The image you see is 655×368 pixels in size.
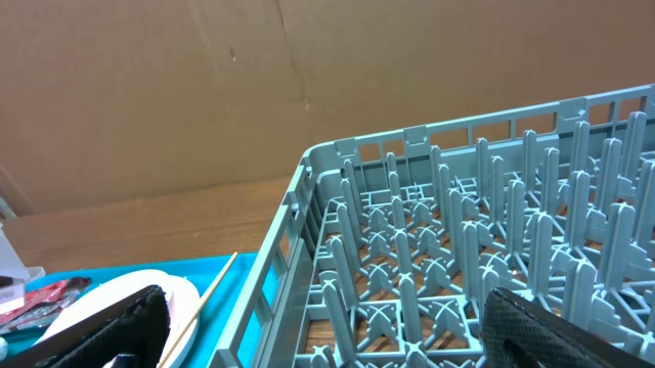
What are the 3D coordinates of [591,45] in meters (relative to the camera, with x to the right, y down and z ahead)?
(0.387, -0.199, 0.477)

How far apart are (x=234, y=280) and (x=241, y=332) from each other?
211mm

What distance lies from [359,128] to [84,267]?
50.5 cm

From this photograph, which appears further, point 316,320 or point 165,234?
point 165,234

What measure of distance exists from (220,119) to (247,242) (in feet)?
0.87

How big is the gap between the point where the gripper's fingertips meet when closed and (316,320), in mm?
240

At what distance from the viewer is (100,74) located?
618mm

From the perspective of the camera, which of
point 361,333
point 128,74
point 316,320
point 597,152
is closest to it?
point 361,333

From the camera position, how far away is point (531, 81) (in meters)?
0.51

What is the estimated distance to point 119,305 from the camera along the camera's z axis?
78 mm

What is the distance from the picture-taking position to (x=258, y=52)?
0.56 m

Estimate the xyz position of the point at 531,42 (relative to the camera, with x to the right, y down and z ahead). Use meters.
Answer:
(0.306, -0.208, 0.487)

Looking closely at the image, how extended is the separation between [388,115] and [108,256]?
0.52m

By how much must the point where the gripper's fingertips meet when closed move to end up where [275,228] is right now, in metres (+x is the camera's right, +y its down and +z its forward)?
(-0.043, 0.006, 0.200)

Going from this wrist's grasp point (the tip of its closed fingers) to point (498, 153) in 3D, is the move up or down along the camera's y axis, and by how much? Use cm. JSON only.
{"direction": "up", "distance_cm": 7.2}

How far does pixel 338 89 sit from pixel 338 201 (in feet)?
0.68

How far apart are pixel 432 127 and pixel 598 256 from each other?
8.65 inches

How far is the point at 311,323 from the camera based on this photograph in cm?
31.4

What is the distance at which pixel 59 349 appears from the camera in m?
0.06

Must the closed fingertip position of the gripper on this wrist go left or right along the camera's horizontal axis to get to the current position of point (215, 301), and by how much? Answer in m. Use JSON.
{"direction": "left", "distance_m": 0.123}

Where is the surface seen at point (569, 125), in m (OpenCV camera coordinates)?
(0.298, -0.070, 0.401)

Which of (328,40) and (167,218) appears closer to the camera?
(328,40)

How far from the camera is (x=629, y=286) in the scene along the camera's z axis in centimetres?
25.8

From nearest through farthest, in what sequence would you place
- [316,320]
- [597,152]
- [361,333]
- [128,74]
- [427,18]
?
[361,333] → [316,320] → [597,152] → [427,18] → [128,74]

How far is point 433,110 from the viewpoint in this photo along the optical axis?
557mm

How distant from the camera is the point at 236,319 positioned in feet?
0.68

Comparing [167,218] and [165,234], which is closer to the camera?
[165,234]
